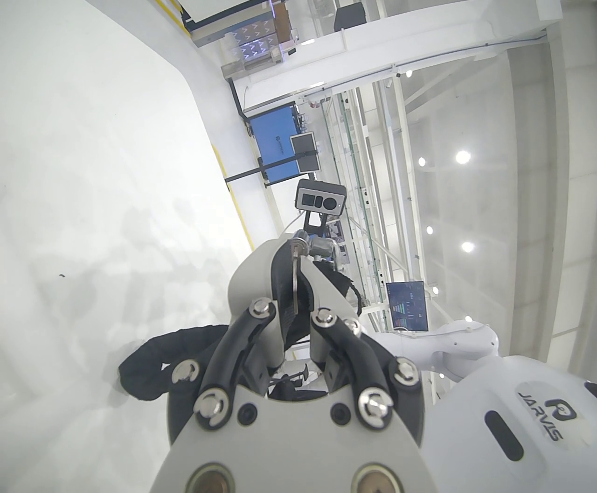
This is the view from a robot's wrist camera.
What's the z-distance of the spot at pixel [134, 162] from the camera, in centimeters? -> 30.4 cm.
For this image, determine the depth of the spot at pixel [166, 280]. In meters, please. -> 0.310 m.
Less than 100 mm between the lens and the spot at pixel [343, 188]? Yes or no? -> No.
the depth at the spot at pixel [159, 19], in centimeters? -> 199.5 cm.
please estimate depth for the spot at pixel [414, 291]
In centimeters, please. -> 410.3 cm.
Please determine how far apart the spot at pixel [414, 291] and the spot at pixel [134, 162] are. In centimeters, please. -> 458.6 cm.
